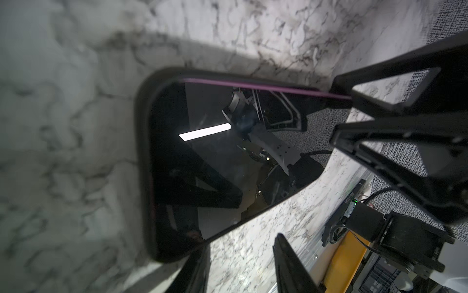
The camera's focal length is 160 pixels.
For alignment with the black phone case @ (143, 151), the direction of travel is left.
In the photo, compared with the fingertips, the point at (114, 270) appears lower.
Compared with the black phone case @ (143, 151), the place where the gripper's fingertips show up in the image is lower.
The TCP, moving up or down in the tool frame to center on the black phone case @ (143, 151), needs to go 62 mm up.
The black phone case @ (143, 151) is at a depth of 56 mm.
